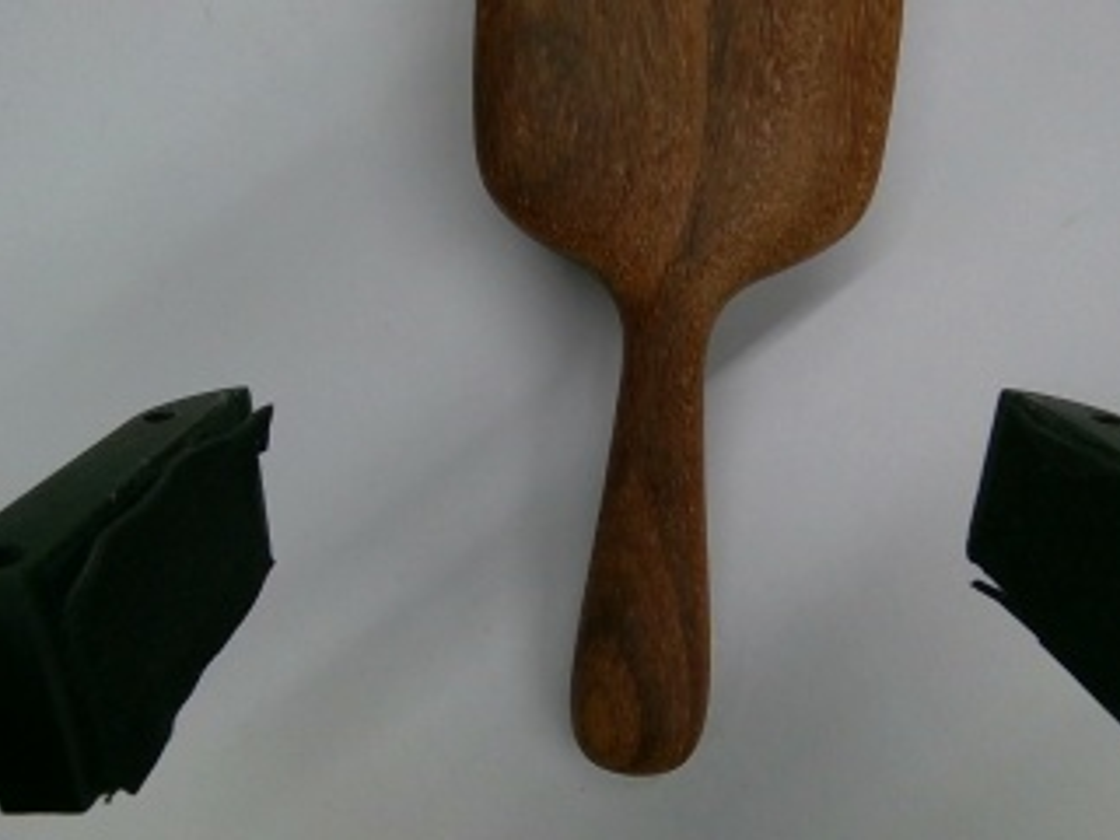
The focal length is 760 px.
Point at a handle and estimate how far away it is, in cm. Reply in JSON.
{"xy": [638, 677], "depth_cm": 16.1}
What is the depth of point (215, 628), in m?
0.080
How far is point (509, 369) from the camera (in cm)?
18.2
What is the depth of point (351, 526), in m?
0.181
